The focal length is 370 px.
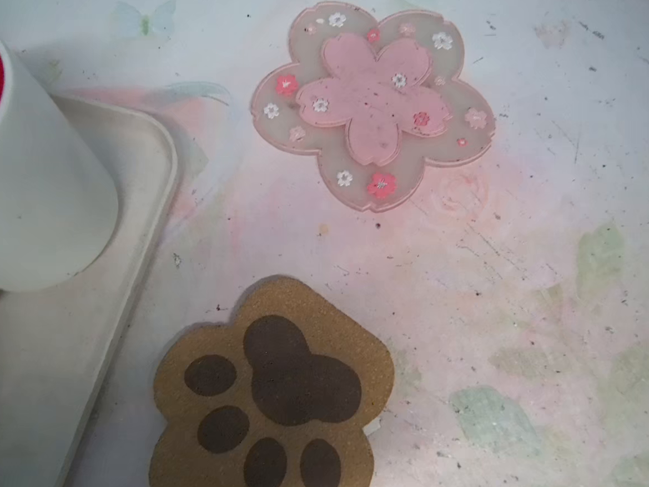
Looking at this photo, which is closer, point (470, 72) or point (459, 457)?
point (459, 457)

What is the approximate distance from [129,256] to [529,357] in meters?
0.226

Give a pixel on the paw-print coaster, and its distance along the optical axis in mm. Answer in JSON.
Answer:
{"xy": [273, 421], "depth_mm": 179}

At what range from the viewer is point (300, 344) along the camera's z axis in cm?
19.3

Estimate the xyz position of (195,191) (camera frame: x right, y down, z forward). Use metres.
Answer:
(-0.075, -0.026, 0.229)

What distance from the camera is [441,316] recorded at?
0.202 metres

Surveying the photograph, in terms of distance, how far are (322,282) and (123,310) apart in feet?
0.338

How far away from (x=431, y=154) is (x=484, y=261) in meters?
0.072

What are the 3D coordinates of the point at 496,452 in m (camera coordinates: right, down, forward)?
(0.088, 0.100, 0.175)

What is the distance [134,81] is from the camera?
0.845ft

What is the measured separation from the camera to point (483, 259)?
21.5 centimetres

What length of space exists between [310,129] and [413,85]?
0.076 m

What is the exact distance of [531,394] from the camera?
0.609ft

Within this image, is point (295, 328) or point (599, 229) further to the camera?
point (599, 229)

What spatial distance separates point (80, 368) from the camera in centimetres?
18.9

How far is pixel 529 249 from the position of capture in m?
0.217

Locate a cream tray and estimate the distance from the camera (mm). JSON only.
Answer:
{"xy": [56, 357], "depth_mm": 190}

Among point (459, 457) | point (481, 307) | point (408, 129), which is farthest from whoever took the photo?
point (408, 129)

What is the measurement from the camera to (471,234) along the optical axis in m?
0.221
